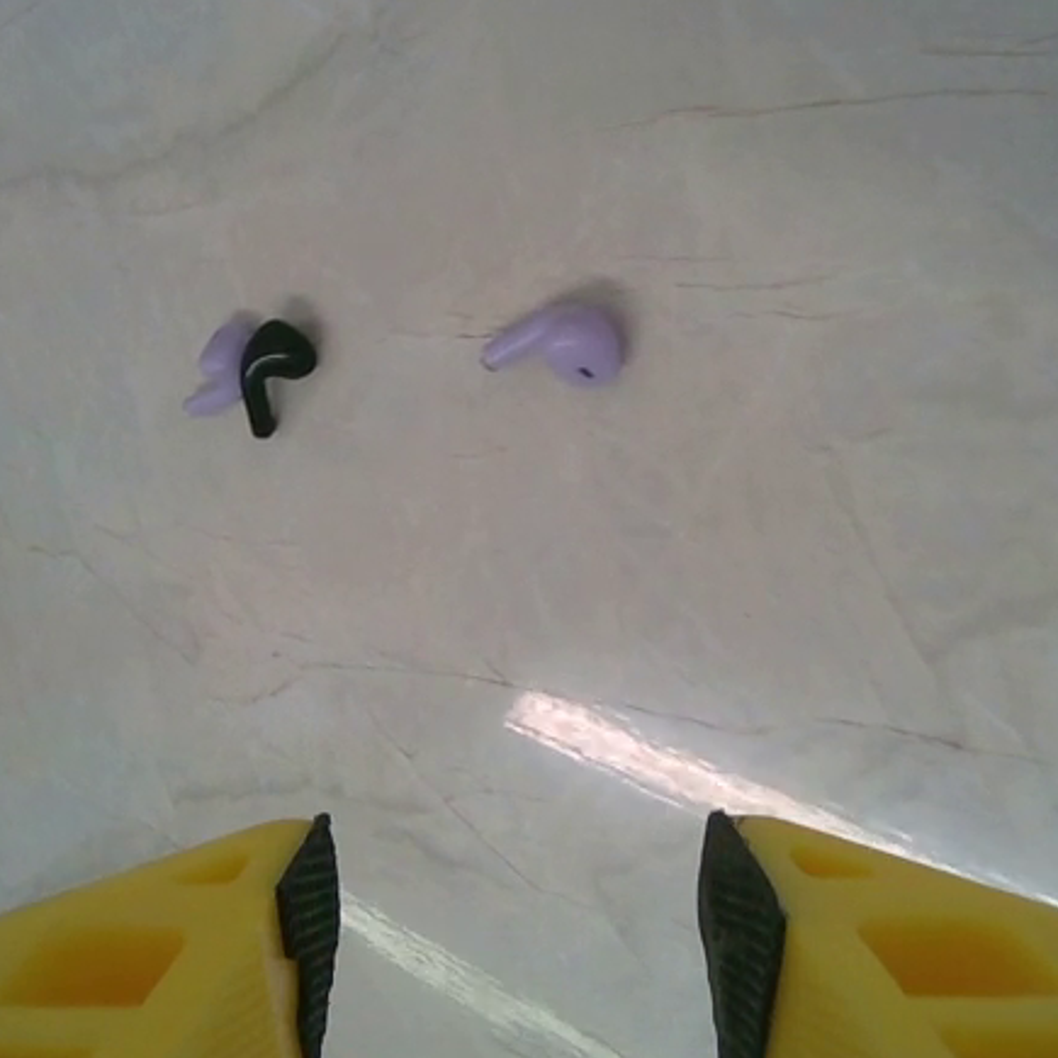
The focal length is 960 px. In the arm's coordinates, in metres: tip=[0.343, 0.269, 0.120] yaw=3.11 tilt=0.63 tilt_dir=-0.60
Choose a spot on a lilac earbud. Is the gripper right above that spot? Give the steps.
Lilac earbud: pixel (220, 368)
Going straight down, the gripper lands at: (804, 622)
Offset right in the picture: about -0.147 m
Offset up in the picture: about 0.049 m
Picture right, in the arm's axes = (cos(yaw), sin(yaw)) = (cos(3.11), sin(3.11)) = (-1.000, 0.032)
Picture up, in the arm's axes = (-sin(yaw), cos(yaw)) = (-0.032, -1.000)
Move = offset right * picture right + offset up * picture up = -0.147 * (-1.000, 0.032) + 0.049 * (-0.032, -1.000) = (0.145, -0.054) m
New position = tip + move = (0.343, 0.269) + (0.145, -0.054) = (0.488, 0.215) m
Distance to move = sqrt(0.145^2 + (-0.054)^2) = 0.155 m
Lined up (within 0.02 m)? 0.155 >= 0.02, so no
